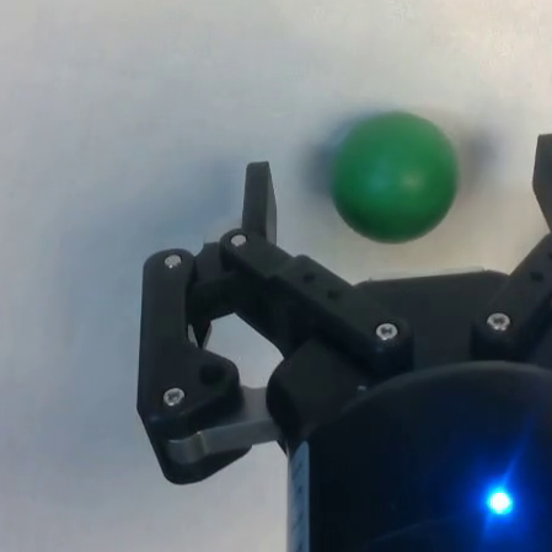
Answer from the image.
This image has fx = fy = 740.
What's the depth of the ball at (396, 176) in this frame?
About 9.2 inches from the camera.
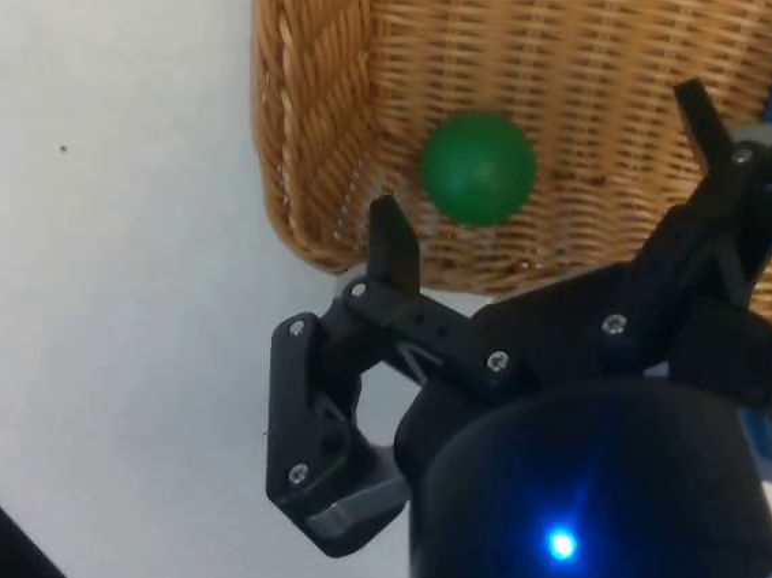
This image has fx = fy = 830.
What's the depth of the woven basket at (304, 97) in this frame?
About 10.9 inches from the camera.
